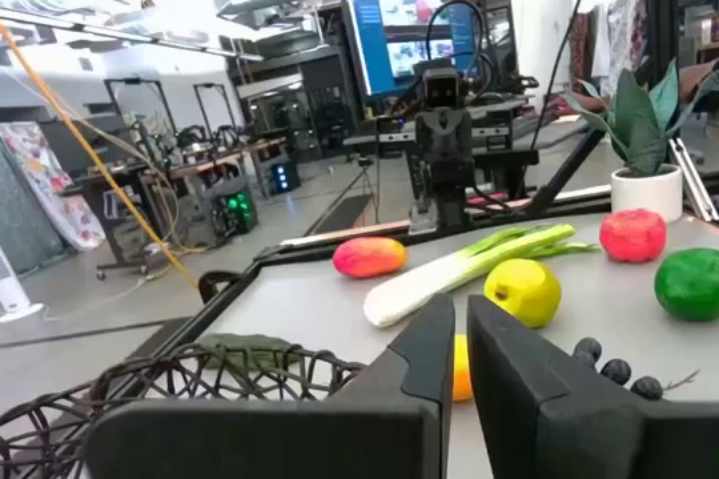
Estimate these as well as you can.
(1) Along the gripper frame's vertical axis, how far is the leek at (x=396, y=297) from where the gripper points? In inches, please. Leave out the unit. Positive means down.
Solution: 6.8
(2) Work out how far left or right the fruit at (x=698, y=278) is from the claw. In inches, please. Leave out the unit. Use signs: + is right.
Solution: 9.3
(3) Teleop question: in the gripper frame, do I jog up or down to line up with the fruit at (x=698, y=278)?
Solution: down
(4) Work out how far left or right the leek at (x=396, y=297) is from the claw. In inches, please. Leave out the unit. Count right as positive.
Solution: -1.4
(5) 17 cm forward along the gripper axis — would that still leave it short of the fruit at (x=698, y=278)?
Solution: Yes
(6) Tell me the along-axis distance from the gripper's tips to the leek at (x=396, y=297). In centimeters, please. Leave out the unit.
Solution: 35.2
